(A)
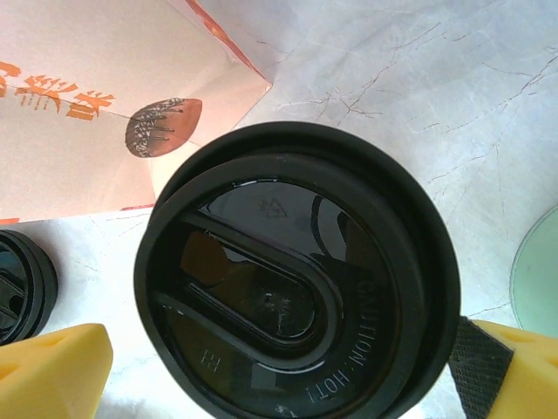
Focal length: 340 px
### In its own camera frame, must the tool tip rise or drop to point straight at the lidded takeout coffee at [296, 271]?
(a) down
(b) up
b

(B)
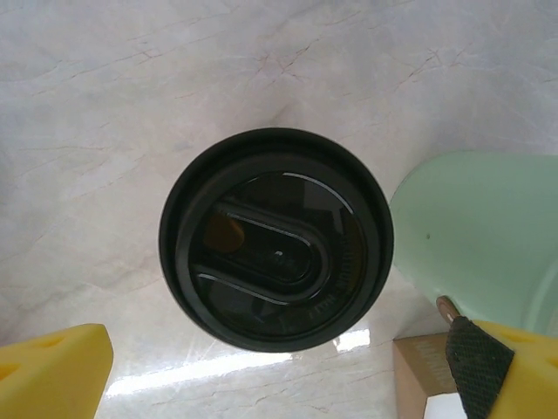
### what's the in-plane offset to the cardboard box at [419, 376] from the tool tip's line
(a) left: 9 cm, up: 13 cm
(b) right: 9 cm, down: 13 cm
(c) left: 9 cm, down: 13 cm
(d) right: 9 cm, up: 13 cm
b

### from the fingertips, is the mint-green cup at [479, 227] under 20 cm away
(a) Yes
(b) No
a

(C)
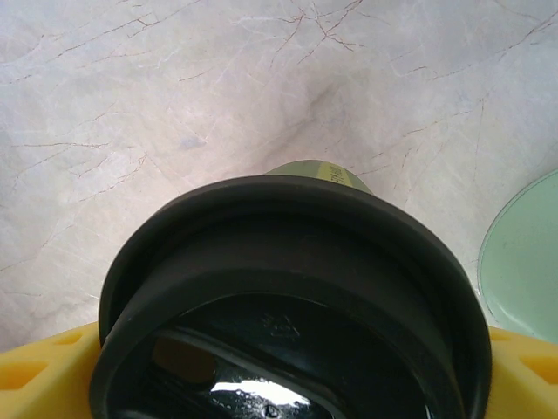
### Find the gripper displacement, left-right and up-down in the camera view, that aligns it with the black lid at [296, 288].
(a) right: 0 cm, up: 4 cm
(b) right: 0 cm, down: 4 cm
a

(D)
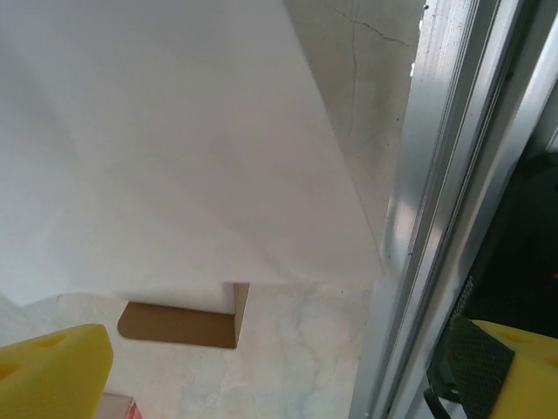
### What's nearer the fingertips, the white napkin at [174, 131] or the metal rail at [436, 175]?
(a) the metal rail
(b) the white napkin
b

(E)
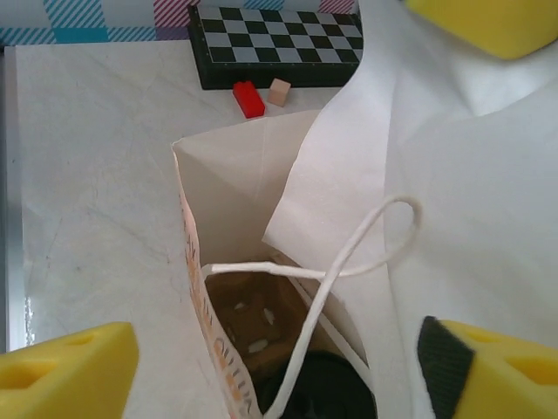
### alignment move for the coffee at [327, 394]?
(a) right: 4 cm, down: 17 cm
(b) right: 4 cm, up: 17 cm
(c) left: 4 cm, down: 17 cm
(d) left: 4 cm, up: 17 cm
a

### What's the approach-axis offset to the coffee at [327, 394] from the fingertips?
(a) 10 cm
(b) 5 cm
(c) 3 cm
a

